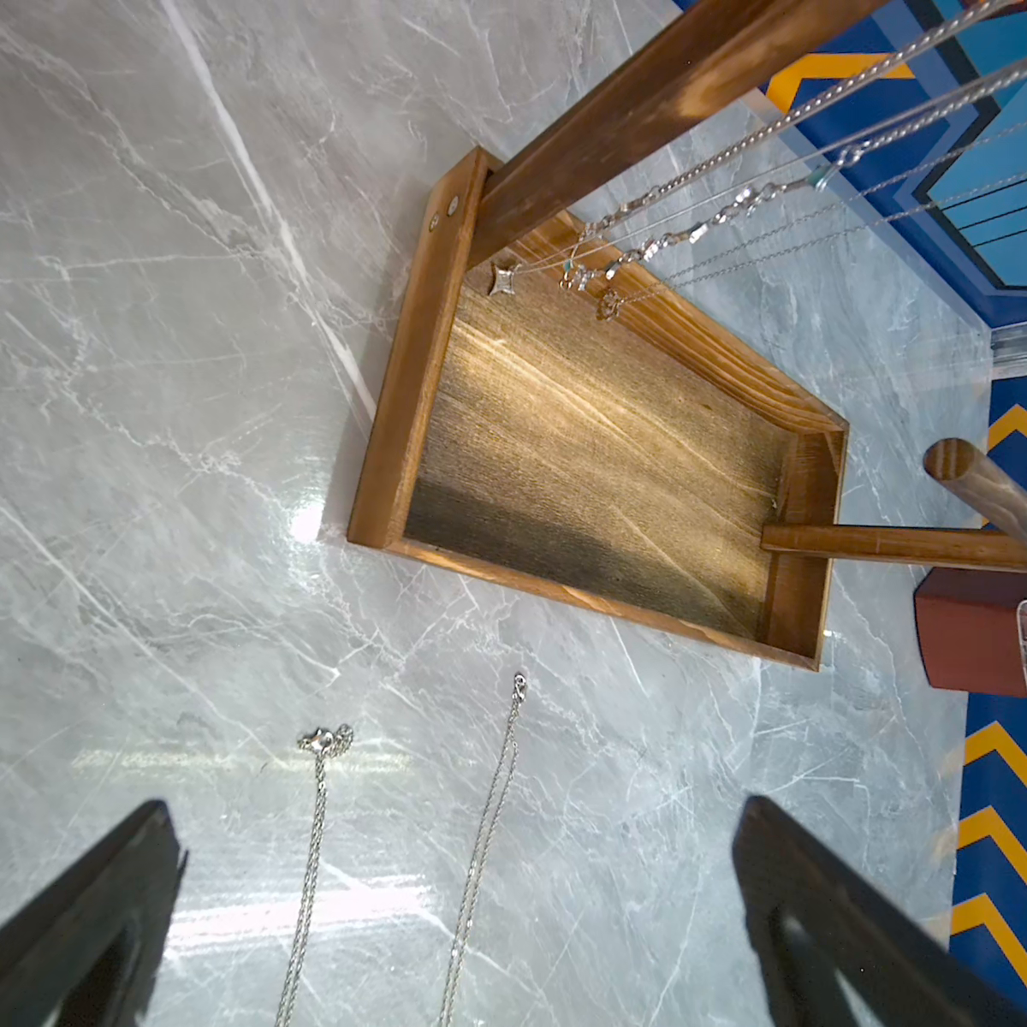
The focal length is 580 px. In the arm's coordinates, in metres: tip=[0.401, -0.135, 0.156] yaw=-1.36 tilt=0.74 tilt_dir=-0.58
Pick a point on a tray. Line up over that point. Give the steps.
Tray: at (411, 375)
Going straight down, the gripper lands at: (255, 659)
Offset right in the picture ≈ 0.049 m
Offset up in the picture ≈ 0.099 m
Picture right, in the arm's axes = (cos(yaw), sin(yaw)) = (cos(-1.36), sin(-1.36)) = (0.209, -0.978)
Picture up, in the arm's axes = (-sin(yaw), cos(yaw)) = (0.978, 0.209)
Move = offset right × picture right + offset up × picture up = 0.049 × (0.209, -0.978) + 0.099 × (0.978, 0.209) = (0.107, -0.027) m
Target = tip + move = (0.401, -0.135) + (0.107, -0.027) = (0.508, -0.162) m
Distance to move = √(0.107² + (-0.027)²) = 0.110 m
Already lined up (within 0.02 m)? 0.110 ≥ 0.02, so no
